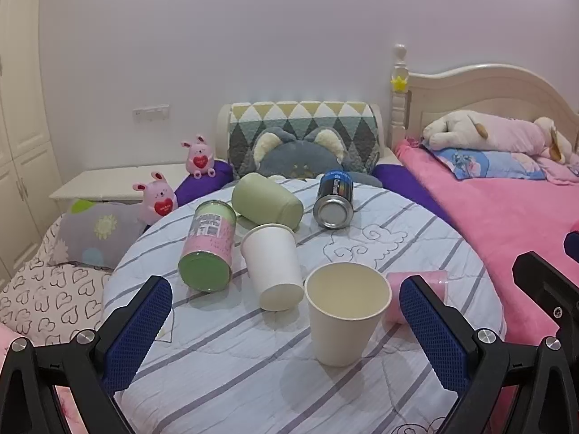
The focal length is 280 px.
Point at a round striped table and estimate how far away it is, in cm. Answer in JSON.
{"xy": [272, 388], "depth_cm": 20.8}
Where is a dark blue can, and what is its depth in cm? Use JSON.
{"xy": [334, 199], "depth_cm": 42.1}
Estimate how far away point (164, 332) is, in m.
0.260
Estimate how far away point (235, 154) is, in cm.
118.0
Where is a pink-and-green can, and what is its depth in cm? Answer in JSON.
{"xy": [207, 247], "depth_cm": 30.8}
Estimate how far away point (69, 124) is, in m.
1.368
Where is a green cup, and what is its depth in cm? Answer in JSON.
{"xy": [266, 202], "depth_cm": 42.6}
